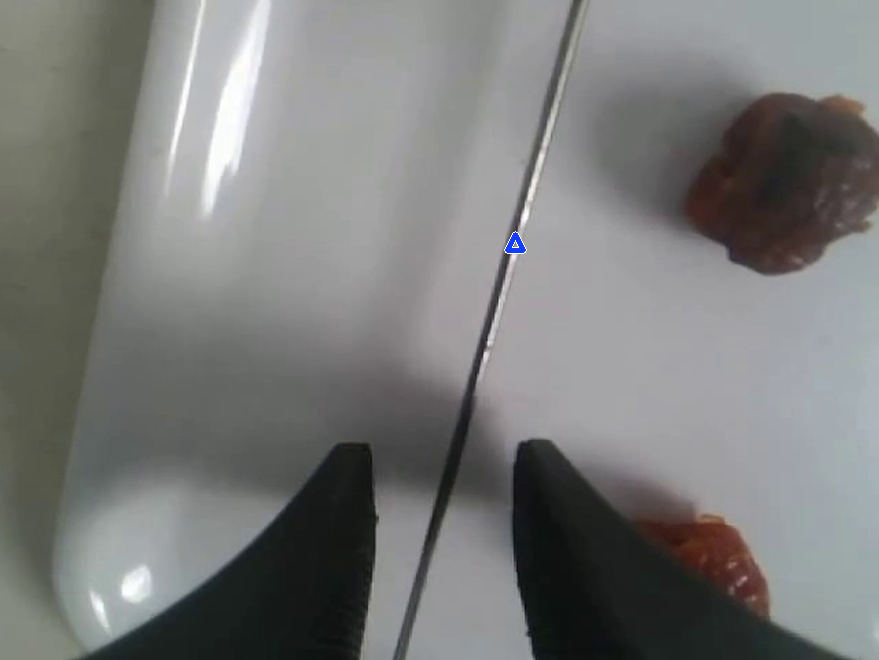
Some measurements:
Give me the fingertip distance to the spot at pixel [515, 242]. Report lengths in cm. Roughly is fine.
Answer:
5
